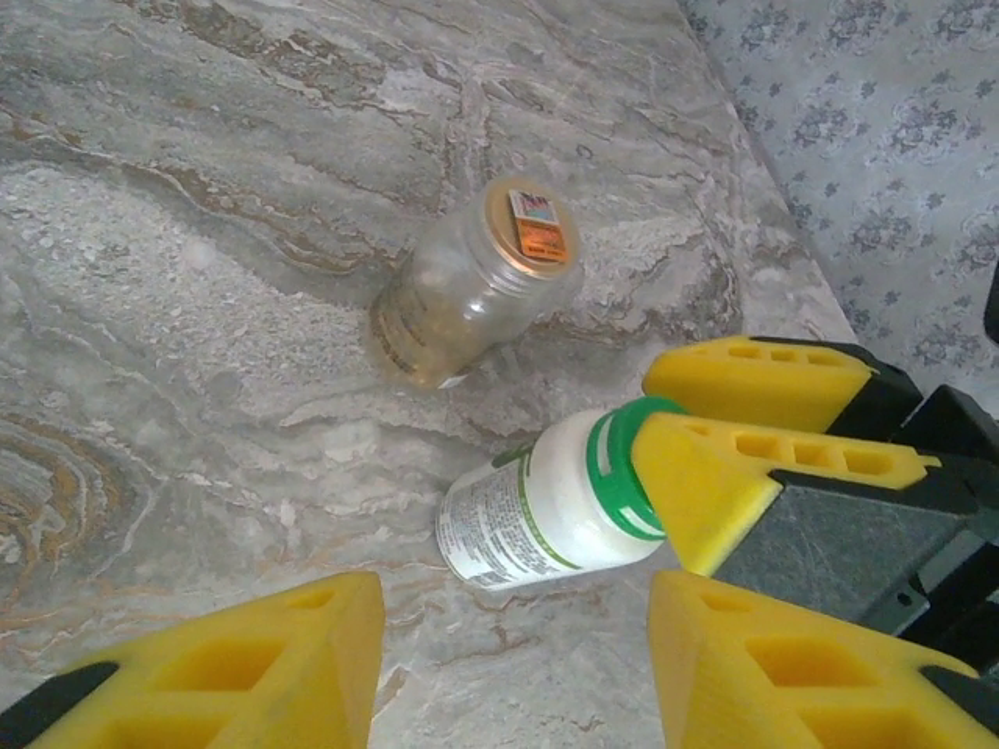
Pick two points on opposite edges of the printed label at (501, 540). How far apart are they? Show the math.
True size: about 3.8 cm
Edges: (475, 481), (520, 583)
Size in the image = sqrt((520 - 475)^2 + (583 - 481)^2) = 111 px
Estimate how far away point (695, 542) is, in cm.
14.3
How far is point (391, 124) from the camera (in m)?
0.32
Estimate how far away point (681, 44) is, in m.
0.55
